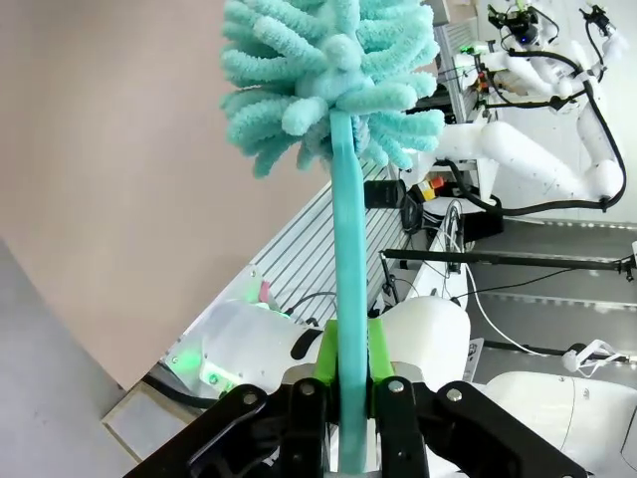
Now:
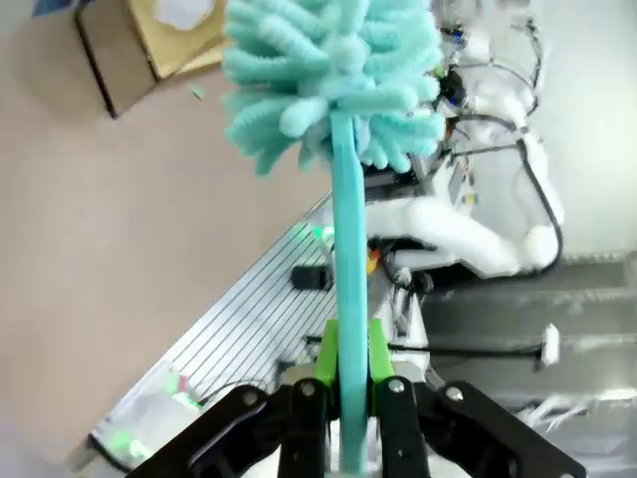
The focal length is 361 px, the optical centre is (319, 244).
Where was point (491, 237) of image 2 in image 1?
[561, 166]
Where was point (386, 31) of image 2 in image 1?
moved
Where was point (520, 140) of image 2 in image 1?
[585, 82]
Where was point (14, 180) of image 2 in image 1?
out of view
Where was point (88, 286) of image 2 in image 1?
[202, 137]
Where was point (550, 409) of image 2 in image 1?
[589, 355]
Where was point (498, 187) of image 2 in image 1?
hidden
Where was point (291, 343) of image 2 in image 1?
hidden
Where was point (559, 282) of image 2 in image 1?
[575, 247]
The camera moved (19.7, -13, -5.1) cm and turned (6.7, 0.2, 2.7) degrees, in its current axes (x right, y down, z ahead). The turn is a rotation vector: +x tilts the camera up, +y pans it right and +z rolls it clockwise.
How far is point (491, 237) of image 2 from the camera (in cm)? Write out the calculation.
Same point in image 1: (561, 166)
Lens distortion: too large to triangulate
Estimated depth ≈ 91.0 cm
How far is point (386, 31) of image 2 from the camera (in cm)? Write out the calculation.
Same point in image 1: it moved, so can't triangulate
Estimated depth ≈ 11.1 cm
